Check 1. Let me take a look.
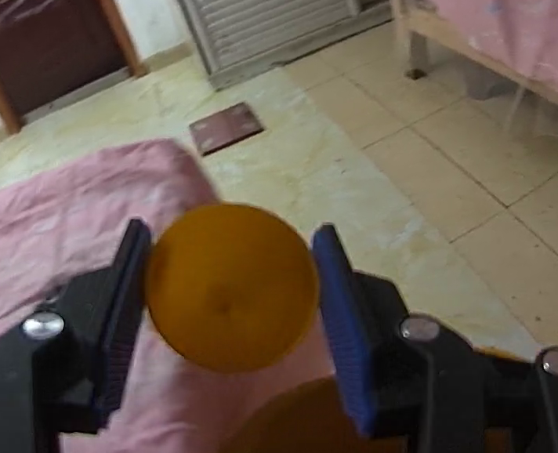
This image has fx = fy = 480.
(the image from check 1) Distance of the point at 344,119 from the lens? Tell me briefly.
About 5.5 feet from the camera.
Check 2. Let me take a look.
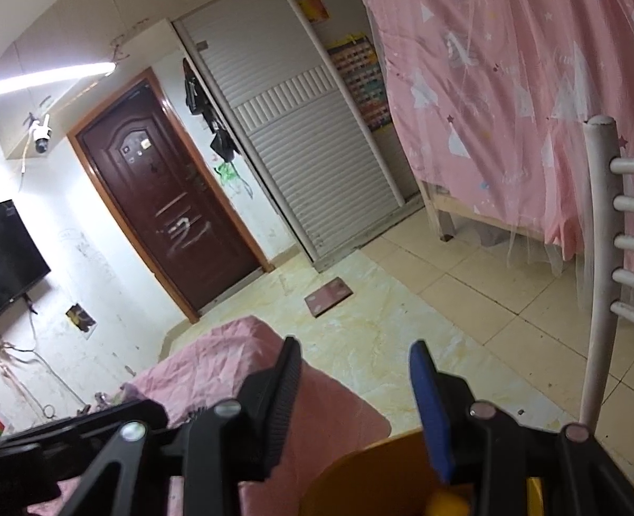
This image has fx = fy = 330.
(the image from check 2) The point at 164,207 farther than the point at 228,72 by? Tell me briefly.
By about 2.6 feet.
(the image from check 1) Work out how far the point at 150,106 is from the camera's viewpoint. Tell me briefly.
It's roughly 7.2 feet from the lens.
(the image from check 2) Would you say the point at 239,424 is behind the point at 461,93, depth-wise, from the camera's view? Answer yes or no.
no
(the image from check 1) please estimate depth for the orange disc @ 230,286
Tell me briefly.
Approximately 0.4 feet.
